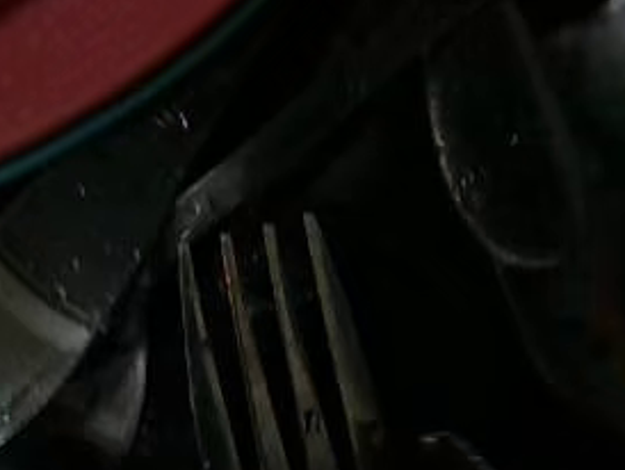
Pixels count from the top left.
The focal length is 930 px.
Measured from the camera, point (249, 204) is 4 inches away.
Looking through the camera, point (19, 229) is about 4 inches away.
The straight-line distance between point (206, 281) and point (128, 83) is 1 inch.
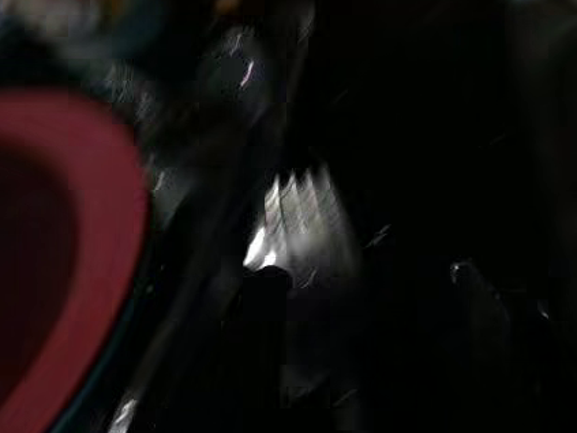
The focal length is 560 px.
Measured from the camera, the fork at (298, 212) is 7 inches away.
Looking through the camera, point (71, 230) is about 8 inches away.
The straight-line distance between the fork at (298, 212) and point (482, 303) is 4 inches.
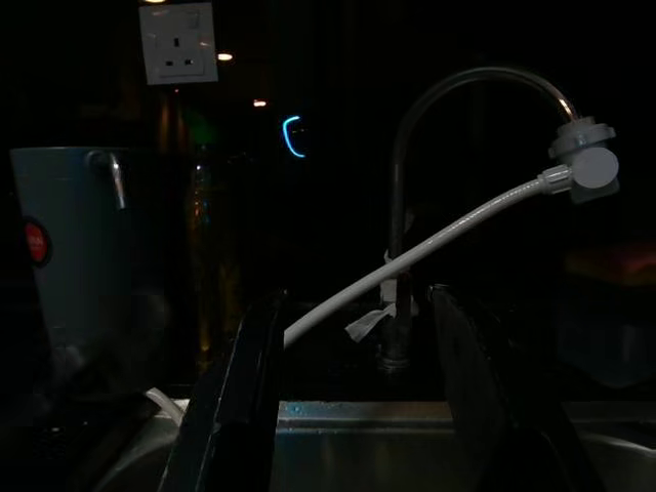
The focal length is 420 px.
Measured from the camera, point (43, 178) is 13 inches away.
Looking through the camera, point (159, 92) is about 19 inches away.
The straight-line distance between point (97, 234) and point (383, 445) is 13 inches.
